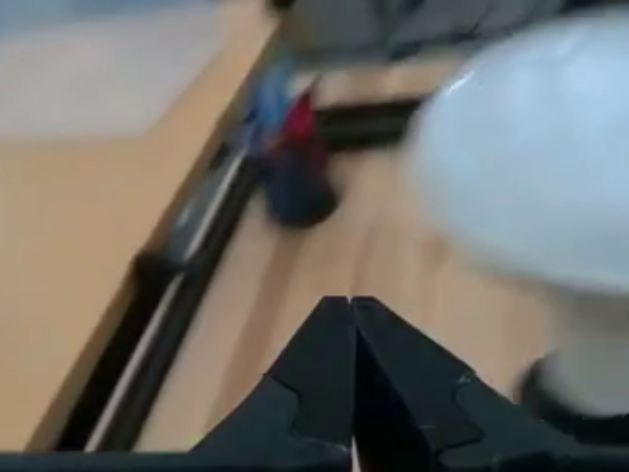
So how far away from us is the point at (122,221) in this picture (metres)? Answer in JSON.
=> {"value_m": 0.694}
Please tell me the depth of the point at (324,358) as seen from the camera. (in metres) Answer in JSON.
=> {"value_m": 0.079}
what depth is the point at (359,29) at
(in metres) Answer in JSON.
=> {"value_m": 2.648}
depth of the point at (308,277)
(in metres) Answer in JSON.
=> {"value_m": 0.578}
What is the distance between the camera and the point at (53,306) (metres)? Answer in JSON.
=> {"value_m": 0.615}
Check: the point at (22,442) nearer than 1 metre to camera? Answer in JSON.
=> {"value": true}
The point at (359,29) and the point at (122,221): distance (metres)? Answer in JSON.
=> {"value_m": 2.172}
What's the depth of the point at (182,306) in this frame (metres)? Answer in JSON.
=> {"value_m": 0.572}
